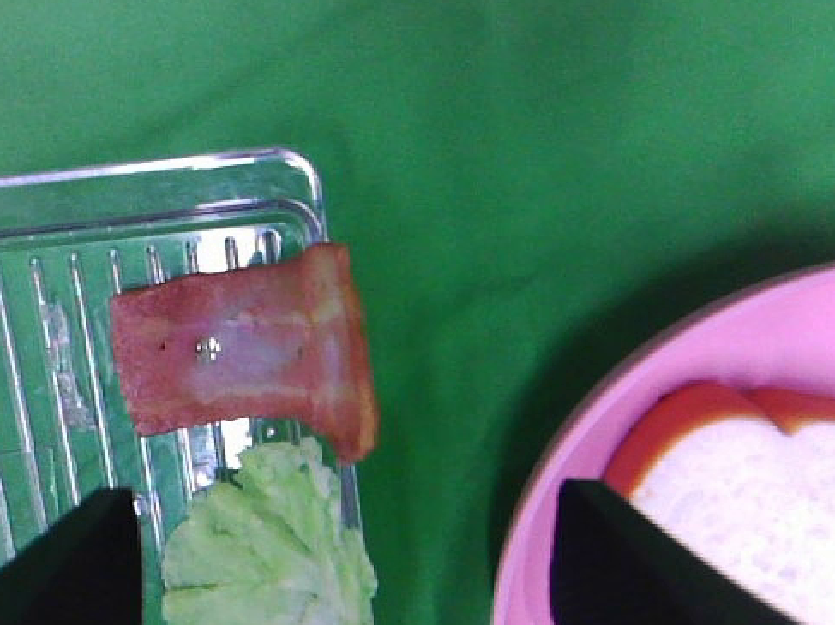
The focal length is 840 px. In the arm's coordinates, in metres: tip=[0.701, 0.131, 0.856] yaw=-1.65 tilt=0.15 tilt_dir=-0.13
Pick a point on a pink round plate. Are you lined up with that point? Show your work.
Pink round plate: pixel (813, 329)
Where the gripper would land: (337, 436)
Error right in the picture ~ 0.126 m
Error up in the picture ~ 0.009 m
Picture right, in the arm's axes = (cos(yaw), sin(yaw)) = (cos(-1.65), sin(-1.65)) = (-0.079, -0.997)
Picture up, in the arm's axes = (-sin(yaw), cos(yaw)) = (0.997, -0.079)
Move = error right * picture right + error up * picture up = 0.126 * (-0.079, -0.997) + 0.009 * (0.997, -0.079) = (-0.001, -0.126) m
New position = tip + move = (0.701, 0.131) + (-0.001, -0.126) = (0.700, 0.005) m
Length of the move = sqrt((-0.001)**2 + (-0.126)**2) = 0.126 m
Lined up (within 0.02 m)? 0.126 >= 0.02, so no
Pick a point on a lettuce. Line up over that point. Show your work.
Lettuce: pixel (268, 577)
Where the gripper would land: (337, 436)
Error right in the picture ~ -0.017 m
Error up in the picture ~ -0.065 m
Picture right, in the arm's axes = (cos(yaw), sin(yaw)) = (cos(-1.65), sin(-1.65)) = (-0.079, -0.997)
Picture up, in the arm's axes = (-sin(yaw), cos(yaw)) = (0.997, -0.079)
Move = error right * picture right + error up * picture up = -0.017 * (-0.079, -0.997) + (-0.065) * (0.997, -0.079) = (-0.063, 0.022) m
New position = tip + move = (0.701, 0.131) + (-0.063, 0.022) = (0.638, 0.153) m
Length of the move = sqrt((-0.063)**2 + 0.022**2) = 0.067 m
Lined up before moving (within 0.02 m)? 0.067 >= 0.02, so no
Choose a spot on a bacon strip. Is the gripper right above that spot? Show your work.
Bacon strip: pixel (261, 341)
Where the gripper would land: (337, 436)
Error right in the picture ~ -0.020 m
Error up in the picture ~ 0.000 m
Picture right, in the arm's axes = (cos(yaw), sin(yaw)) = (cos(-1.65), sin(-1.65)) = (-0.079, -0.997)
Picture up, in the arm's axes = (-sin(yaw), cos(yaw)) = (0.997, -0.079)
Move = error right * picture right + error up * picture up = -0.020 * (-0.079, -0.997) + 0.000 * (0.997, -0.079) = (0.002, 0.020) m
New position = tip + move = (0.701, 0.131) + (0.002, 0.020) = (0.703, 0.151) m
Length of the move = sqrt(0.002**2 + 0.020**2) = 0.02010 m
Lined up (within 0.02 m)? 0.02010 >= 0.02, so no
